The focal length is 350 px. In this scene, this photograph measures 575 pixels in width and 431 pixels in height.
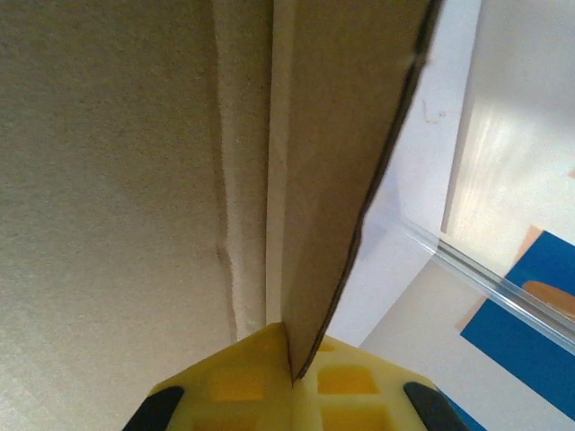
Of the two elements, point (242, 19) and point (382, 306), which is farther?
point (382, 306)

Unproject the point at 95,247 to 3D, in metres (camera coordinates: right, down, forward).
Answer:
(-0.075, 0.013, 0.136)

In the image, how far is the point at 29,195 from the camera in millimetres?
109

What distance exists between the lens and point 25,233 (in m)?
0.114

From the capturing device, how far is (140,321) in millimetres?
180

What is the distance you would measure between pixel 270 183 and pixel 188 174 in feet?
0.162

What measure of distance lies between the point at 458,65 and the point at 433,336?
58.9cm

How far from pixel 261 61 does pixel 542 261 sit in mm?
590

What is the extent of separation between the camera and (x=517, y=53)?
30.5cm

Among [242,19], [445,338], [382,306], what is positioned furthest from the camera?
[445,338]

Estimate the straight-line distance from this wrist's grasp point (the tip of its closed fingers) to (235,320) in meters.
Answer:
0.169

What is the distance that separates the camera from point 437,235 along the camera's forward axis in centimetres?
62.9

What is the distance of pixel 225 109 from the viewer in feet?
0.472

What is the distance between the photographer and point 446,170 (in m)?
0.440

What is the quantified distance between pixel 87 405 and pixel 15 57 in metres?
0.176

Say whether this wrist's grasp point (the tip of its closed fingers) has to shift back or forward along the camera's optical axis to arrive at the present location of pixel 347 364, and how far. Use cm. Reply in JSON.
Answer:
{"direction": "back", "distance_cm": 2.2}

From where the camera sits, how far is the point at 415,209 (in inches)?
17.22

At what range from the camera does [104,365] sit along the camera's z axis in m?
0.178

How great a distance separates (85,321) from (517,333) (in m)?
0.774

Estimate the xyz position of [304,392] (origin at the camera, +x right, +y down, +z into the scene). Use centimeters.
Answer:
(0.3, 3.1, 6.2)

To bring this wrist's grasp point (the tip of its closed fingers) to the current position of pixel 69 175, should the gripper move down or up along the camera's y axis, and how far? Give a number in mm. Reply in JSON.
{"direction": "up", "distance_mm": 48}

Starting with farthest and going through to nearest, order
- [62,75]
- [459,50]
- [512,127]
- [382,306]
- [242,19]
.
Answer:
[382,306] → [512,127] → [459,50] → [242,19] → [62,75]

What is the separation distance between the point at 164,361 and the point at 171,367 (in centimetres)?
1.3

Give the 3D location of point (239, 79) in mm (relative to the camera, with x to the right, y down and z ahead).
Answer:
(-19, -54, 140)

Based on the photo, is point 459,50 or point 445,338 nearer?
point 459,50

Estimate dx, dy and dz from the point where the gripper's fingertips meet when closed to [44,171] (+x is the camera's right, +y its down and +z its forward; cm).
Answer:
(-7.7, -4.8, 1.5)

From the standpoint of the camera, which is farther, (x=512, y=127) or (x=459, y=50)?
(x=512, y=127)
